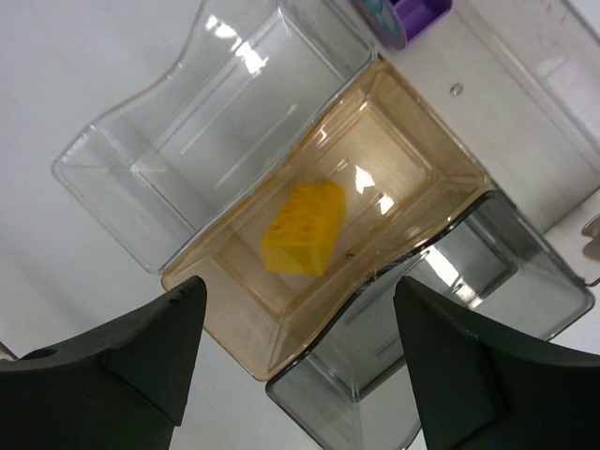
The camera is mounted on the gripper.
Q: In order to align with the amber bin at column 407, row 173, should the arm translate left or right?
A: right
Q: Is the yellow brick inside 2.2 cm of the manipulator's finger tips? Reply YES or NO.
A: NO
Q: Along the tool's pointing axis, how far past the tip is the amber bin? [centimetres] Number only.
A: 10.2
